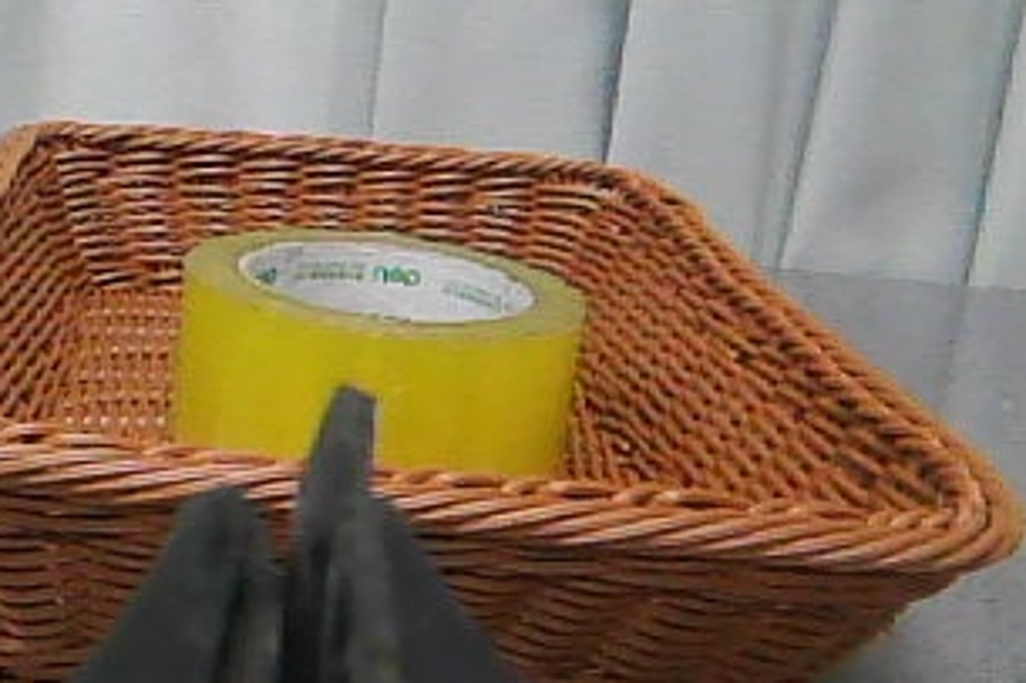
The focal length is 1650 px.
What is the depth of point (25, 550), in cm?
31.3
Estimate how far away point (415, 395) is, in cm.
40.7
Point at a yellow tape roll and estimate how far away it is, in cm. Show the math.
Position in the image: (462, 338)
Edge pixels: (182, 332), (574, 366)
Size in pixels = √((574 - 182)² + (366 - 332)²) = 393 px
Actual size ≈ 10.3 cm
Depth = focal length · actual size / size in pixels = 1650 · 10.3 / 393 = 43.2 cm
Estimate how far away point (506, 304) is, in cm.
45.5
